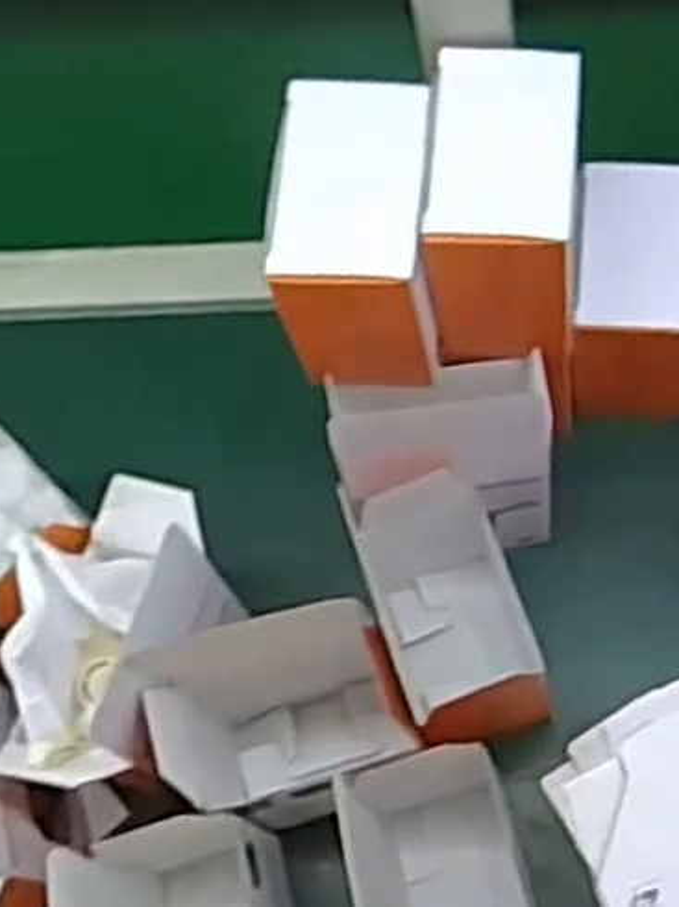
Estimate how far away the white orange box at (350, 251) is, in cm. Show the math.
Opposite edges: (345, 81), (354, 385)
True size ~ 13.8 cm
Size in pixels = sqrt((354 - 345)**2 + (385 - 81)**2) = 304 px
Focal length ~ 1320 px
Depth = focal length * true size / size in pixels = 1320 * 13.8 / 304 = 59.9 cm
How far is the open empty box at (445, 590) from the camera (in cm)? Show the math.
Opposite edges: (405, 481), (498, 736)
True size ~ 13.4 cm
Size in pixels = sqrt((498 - 405)**2 + (736 - 481)**2) = 271 px
Depth = focal length * true size / size in pixels = 1320 * 13.4 / 271 = 65.3 cm
